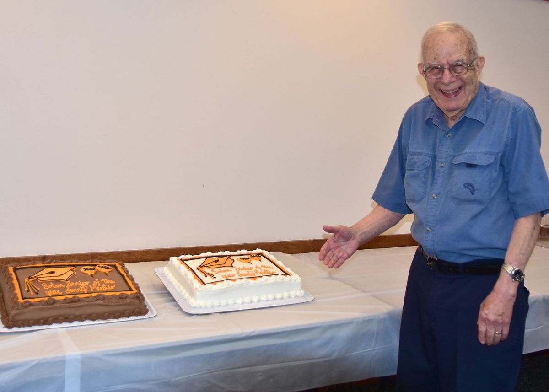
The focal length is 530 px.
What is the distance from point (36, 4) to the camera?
1975mm

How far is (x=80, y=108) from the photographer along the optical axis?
82.3 inches

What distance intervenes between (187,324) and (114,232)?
2.64ft

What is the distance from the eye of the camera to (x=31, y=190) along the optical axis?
2.07 m

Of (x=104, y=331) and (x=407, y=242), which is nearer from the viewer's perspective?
(x=104, y=331)

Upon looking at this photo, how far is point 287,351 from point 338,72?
146 centimetres

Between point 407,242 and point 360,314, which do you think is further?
point 407,242

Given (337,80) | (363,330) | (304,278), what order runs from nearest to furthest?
(363,330) → (304,278) → (337,80)

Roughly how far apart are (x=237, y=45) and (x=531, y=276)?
1.62 meters

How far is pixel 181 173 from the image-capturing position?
2307 mm

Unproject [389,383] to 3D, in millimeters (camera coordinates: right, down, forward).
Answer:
(544, 889, 2527)

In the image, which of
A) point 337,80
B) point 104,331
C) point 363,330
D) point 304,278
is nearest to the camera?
point 104,331

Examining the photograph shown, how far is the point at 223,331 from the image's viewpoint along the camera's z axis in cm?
154

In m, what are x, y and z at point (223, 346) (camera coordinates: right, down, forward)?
(-0.15, 0.44, 1.54)

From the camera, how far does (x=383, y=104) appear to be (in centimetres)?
274

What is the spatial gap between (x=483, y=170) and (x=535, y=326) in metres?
0.92

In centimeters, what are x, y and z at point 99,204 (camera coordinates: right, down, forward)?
(-71, 3, 219)

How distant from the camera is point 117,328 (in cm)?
152

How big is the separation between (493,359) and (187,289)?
95 centimetres

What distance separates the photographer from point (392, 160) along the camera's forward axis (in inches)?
72.4

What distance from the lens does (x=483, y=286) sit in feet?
4.93

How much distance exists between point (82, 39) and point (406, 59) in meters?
1.58

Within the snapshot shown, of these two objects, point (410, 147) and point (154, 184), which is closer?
point (410, 147)
